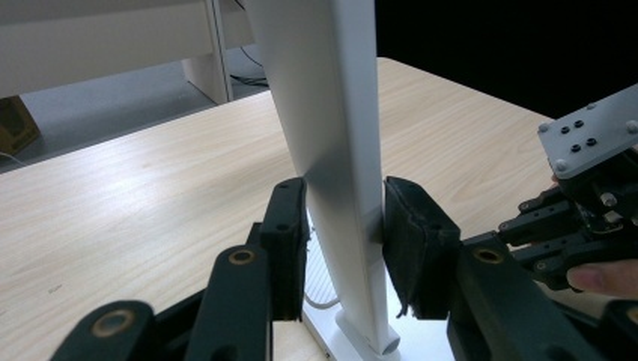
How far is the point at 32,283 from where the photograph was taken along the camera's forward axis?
0.262 meters

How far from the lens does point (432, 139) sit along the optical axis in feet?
1.439

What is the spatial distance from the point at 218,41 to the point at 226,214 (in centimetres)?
149.9

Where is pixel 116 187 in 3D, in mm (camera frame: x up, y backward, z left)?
(-6, -353, 220)

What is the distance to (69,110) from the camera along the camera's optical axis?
181.8 cm

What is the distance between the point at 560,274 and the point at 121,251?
0.339 meters

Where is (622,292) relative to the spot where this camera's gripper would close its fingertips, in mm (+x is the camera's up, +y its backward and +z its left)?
(-54, -66, -158)

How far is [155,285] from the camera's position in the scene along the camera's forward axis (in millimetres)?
262

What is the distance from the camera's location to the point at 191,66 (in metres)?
1.973

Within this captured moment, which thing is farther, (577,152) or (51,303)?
(51,303)

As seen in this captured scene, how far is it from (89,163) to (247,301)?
423 mm

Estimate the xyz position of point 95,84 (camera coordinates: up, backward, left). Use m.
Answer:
(0.620, -2.077, 1.431)

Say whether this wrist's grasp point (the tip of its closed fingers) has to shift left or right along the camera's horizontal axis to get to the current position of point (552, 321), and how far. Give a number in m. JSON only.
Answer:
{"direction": "right", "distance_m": 0.028}

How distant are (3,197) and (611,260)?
0.521 meters

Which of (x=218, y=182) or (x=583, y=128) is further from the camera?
(x=218, y=182)

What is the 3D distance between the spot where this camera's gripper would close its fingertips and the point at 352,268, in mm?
34

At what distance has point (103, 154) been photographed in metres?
0.402

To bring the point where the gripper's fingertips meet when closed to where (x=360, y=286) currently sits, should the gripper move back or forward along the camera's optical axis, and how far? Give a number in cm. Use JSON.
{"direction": "forward", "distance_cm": 2.4}

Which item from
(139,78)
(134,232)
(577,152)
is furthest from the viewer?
(139,78)

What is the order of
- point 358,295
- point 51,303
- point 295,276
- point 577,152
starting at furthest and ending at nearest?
1. point 51,303
2. point 577,152
3. point 358,295
4. point 295,276

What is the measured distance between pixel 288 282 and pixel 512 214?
1.072 feet

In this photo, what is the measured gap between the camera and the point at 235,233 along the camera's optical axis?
306mm

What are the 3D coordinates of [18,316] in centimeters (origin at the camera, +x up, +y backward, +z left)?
(-10.0, -24.1, 22.2)

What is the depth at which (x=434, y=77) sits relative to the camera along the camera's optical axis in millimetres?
602

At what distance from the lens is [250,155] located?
403 mm

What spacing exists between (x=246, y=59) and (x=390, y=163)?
2.131 m

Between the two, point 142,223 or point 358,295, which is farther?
point 142,223
